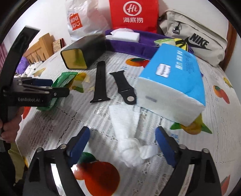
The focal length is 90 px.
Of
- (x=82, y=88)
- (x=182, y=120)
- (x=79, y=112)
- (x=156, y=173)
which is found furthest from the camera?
(x=82, y=88)

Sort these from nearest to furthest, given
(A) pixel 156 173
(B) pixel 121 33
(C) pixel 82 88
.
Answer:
(A) pixel 156 173 < (C) pixel 82 88 < (B) pixel 121 33

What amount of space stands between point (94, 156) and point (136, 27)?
498 mm

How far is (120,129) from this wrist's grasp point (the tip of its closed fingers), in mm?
19

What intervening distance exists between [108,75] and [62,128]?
136 mm

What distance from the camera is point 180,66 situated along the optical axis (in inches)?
4.03

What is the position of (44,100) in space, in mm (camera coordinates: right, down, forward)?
(-106, -3, 94)

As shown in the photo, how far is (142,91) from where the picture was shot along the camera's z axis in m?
0.111

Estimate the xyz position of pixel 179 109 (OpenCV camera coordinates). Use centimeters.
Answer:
(7.0, 0.9, 9.8)

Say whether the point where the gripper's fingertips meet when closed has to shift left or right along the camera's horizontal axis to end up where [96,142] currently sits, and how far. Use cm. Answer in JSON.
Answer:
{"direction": "left", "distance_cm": 3.5}

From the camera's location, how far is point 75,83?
182 millimetres

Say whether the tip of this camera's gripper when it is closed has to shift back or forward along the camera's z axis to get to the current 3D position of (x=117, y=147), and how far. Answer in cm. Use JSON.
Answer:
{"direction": "back", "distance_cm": 2.4}

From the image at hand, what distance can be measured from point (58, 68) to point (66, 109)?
0.642 ft

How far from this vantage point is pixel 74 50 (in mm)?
166

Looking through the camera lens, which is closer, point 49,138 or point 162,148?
point 162,148

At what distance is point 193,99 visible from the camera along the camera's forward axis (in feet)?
0.254

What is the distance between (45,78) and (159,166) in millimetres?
358

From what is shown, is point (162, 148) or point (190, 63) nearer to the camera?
point (162, 148)

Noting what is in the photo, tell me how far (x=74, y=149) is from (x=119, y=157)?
0.184 ft

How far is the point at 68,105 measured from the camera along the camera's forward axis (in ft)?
0.480

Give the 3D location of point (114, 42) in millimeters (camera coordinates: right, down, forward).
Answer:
(-23, -179, 234)

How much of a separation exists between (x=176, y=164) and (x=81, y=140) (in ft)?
0.288

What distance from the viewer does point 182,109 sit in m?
0.094

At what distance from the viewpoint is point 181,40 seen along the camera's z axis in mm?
210

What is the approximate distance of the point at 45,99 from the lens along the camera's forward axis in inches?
3.67

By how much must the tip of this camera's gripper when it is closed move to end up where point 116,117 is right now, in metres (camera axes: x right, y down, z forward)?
(-0.008, -0.016, -0.006)

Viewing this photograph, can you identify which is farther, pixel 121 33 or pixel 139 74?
pixel 121 33
